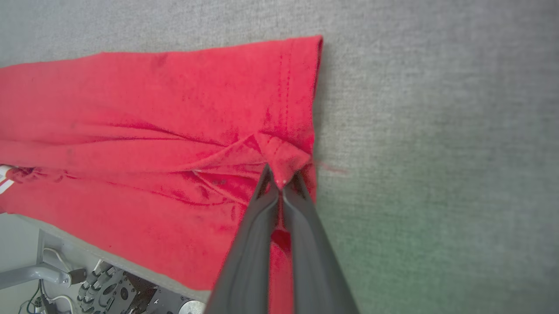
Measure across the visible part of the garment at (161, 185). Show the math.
Real span: about 14.3 cm
Edge pixels: (161, 52), (161, 274)
Span in the image = 274 - 52 = 222 px
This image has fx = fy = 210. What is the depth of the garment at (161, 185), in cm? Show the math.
Depth = focal length * real span / span in the image = 210 * 14.3 / 222 = 13.5 cm
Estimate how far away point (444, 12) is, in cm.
8.1
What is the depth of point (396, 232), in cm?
8.8
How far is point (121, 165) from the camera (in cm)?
13.7
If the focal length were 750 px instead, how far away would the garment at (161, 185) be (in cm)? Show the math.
Depth = focal length * real span / span in the image = 750 * 14.3 / 222 = 48.3 cm
